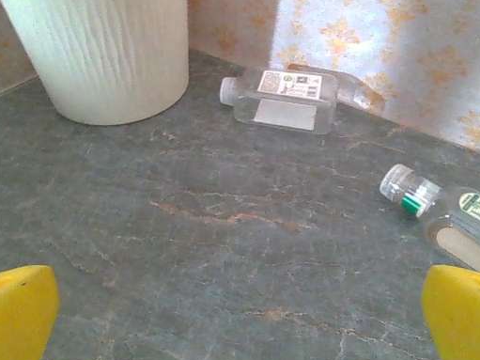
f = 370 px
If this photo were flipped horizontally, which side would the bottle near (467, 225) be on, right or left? left
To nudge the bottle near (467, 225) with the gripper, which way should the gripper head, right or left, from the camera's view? right
